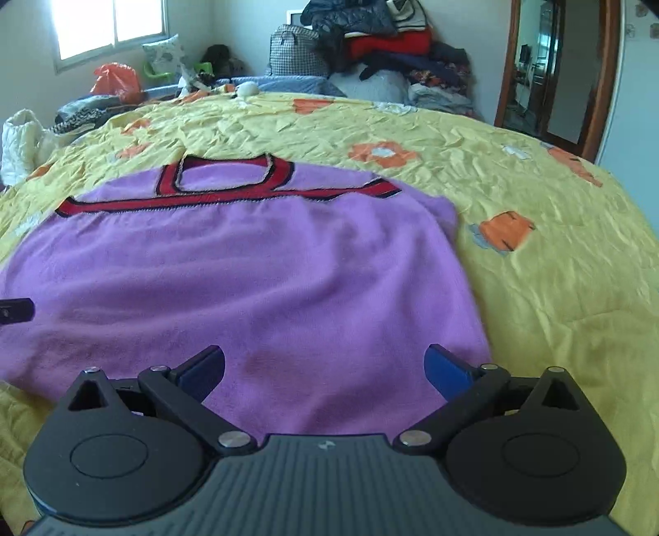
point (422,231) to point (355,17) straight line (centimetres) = 194.6
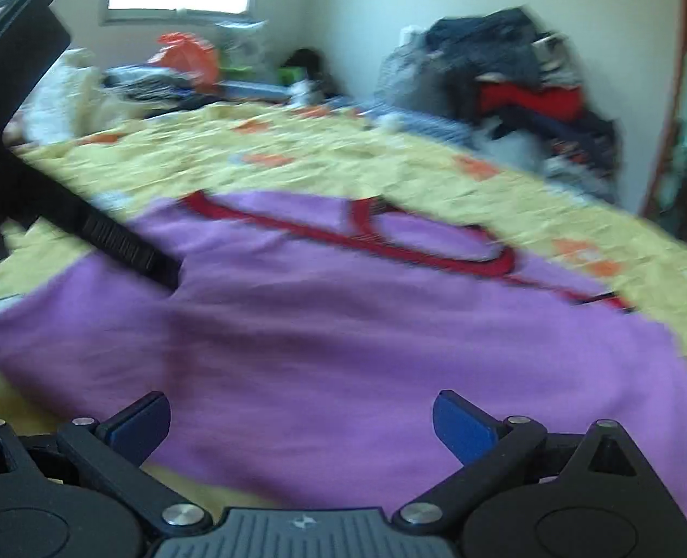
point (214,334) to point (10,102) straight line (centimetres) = 16.3
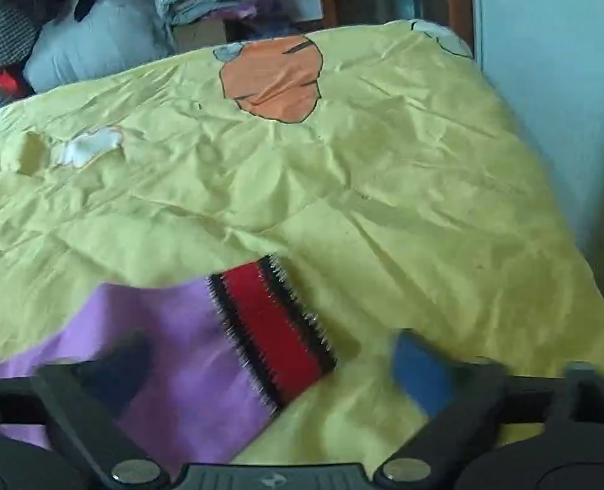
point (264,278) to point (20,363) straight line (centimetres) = 10.7
